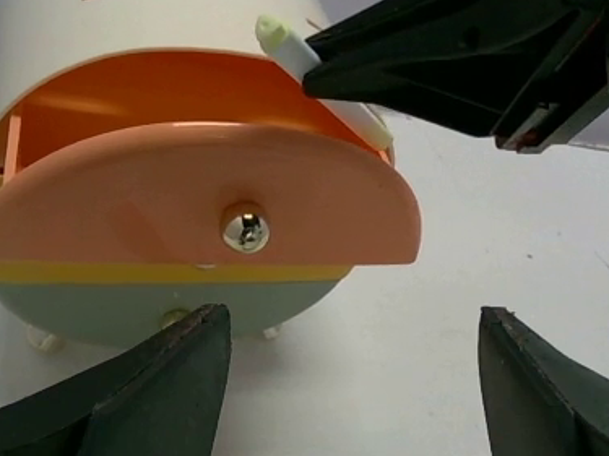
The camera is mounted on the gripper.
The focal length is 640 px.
Give me the depth of the metal knob near (247, 232).
A. 0.279 m B. 0.484 m C. 0.840 m
Answer: A
will need to grip the metal knob near (247, 232), how wide is it
A. 0.004 m B. 0.009 m C. 0.020 m D. 0.042 m
Answer: C
